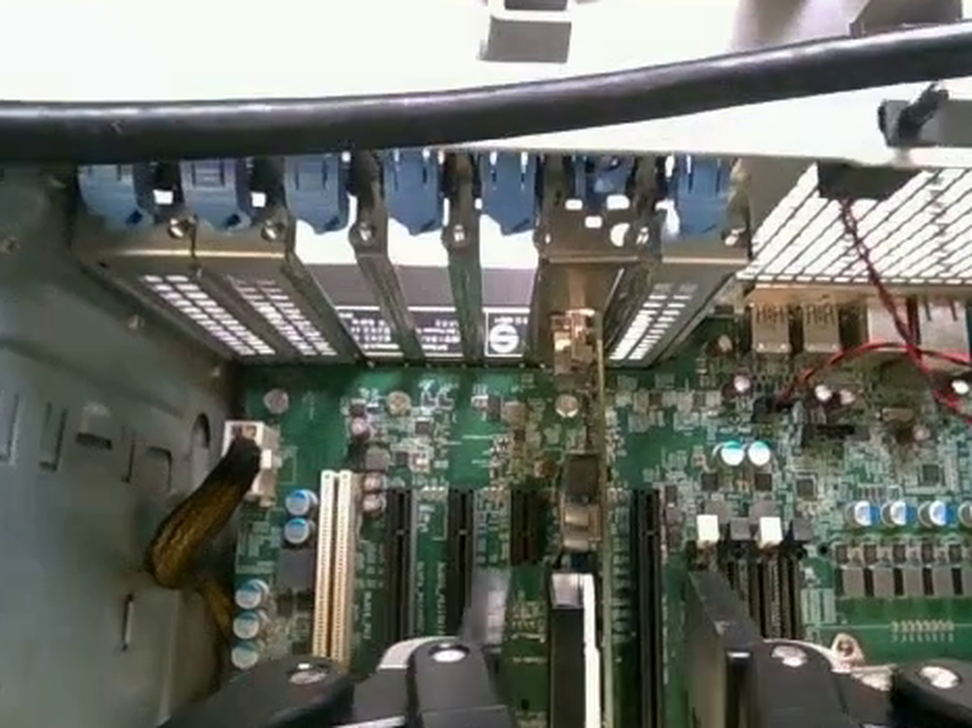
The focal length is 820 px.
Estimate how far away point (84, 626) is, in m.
0.189
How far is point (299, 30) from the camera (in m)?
0.325
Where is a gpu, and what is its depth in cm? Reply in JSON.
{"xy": [576, 706], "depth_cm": 19.9}
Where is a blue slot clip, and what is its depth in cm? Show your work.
Location: (411, 188)
Edges: (386, 194), (440, 189)
Size in pixels = √((440 − 386)² + (194 − 189)²) = 54 px
Actual size ≈ 1.1 cm
Distance from the camera = focal length × actual size ÷ size in pixels = 820 × 1.1 ÷ 54 = 16.7 cm
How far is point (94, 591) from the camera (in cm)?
19.5
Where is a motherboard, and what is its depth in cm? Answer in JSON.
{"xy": [852, 497], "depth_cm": 28.5}
